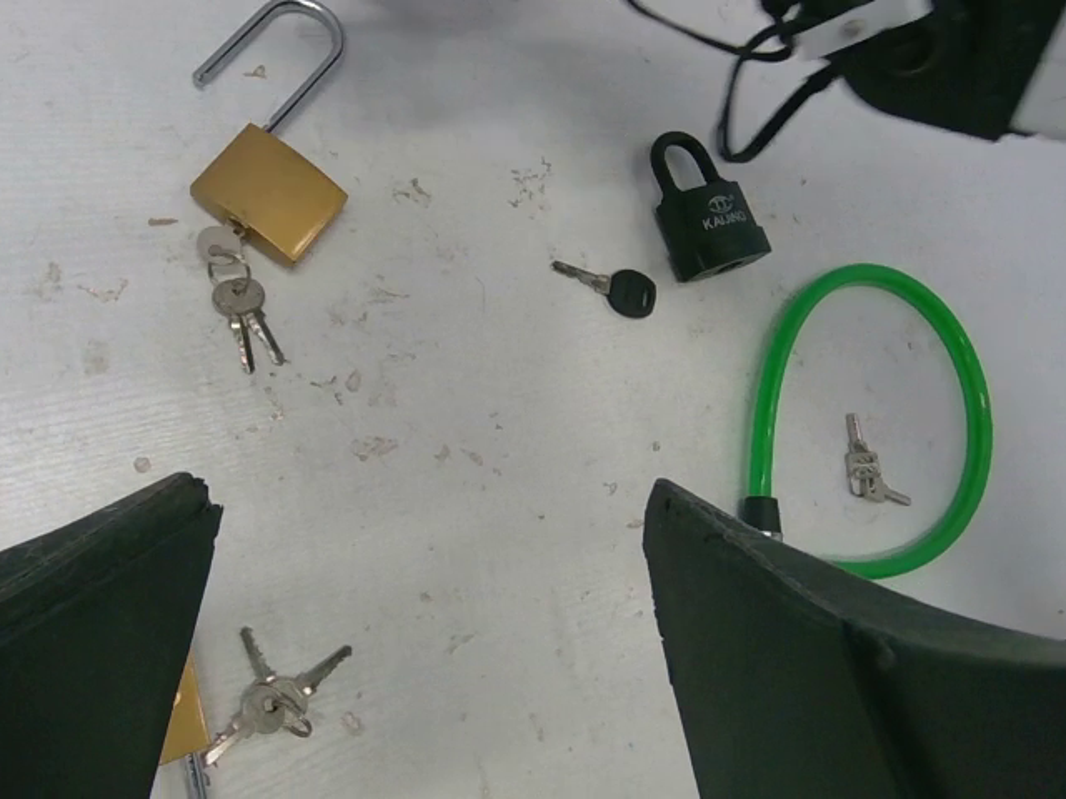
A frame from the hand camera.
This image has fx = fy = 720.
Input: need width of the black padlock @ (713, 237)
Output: ~5.1 centimeters
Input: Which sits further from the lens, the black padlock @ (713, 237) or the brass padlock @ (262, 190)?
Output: the black padlock
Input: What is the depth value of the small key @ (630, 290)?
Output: ~40.0 centimeters
